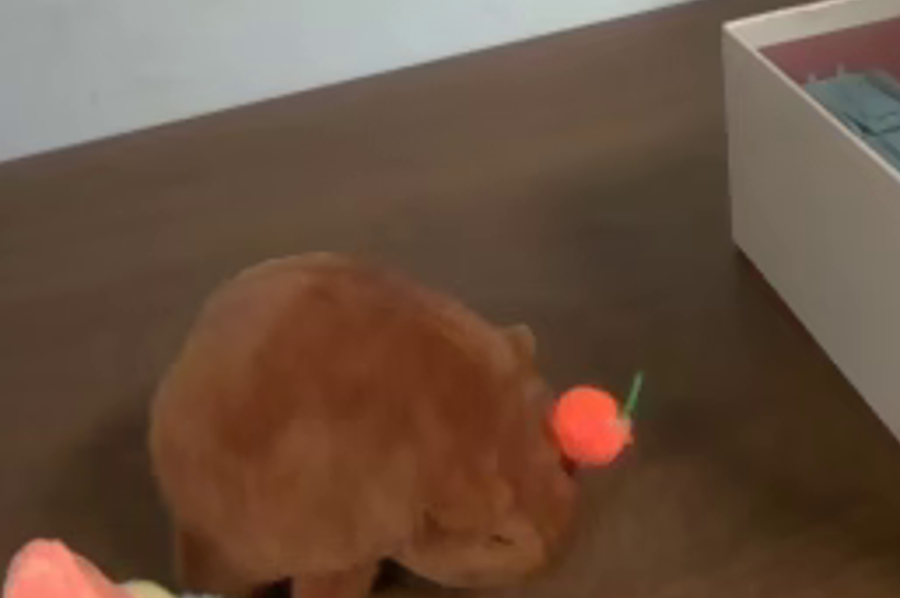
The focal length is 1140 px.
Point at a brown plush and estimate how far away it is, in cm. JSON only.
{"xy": [351, 403], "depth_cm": 28.3}
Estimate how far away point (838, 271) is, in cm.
35.8
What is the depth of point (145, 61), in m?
0.592
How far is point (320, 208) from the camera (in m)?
0.509
